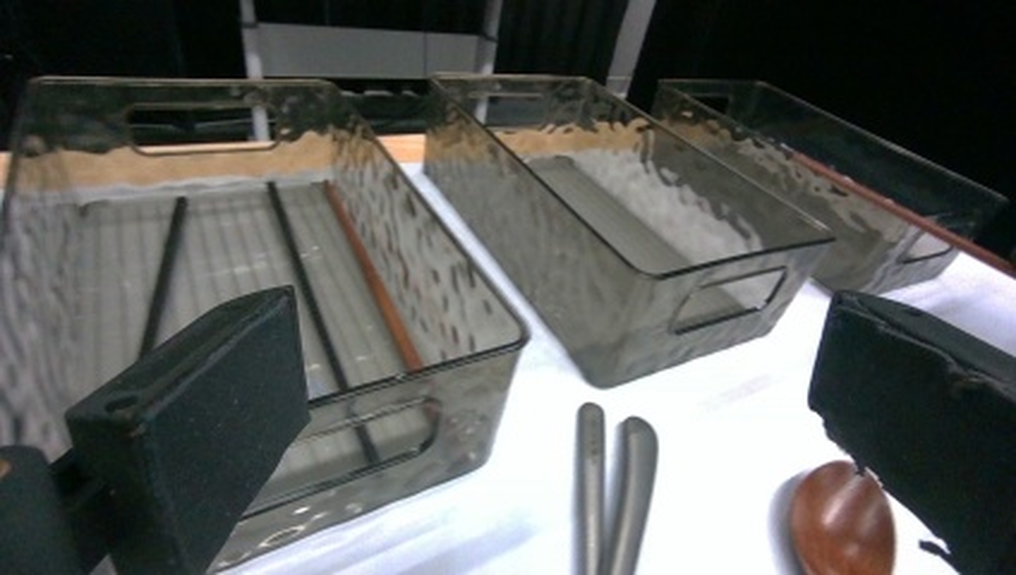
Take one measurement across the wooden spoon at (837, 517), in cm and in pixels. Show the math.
Physical span ~ 4.5 cm
Edges: (789, 517), (892, 517)
Span in the image = 892 - 789 = 103 px
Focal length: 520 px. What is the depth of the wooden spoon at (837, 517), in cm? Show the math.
Distance from the camera = focal length * physical span / span in the image = 520 * 4.5 / 103 = 22.7 cm
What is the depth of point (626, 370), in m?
0.271
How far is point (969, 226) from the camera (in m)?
0.403
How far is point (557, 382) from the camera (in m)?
0.275
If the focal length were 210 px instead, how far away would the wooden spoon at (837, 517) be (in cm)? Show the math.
Distance from the camera = focal length * physical span / span in the image = 210 * 4.5 / 103 = 9.2 cm
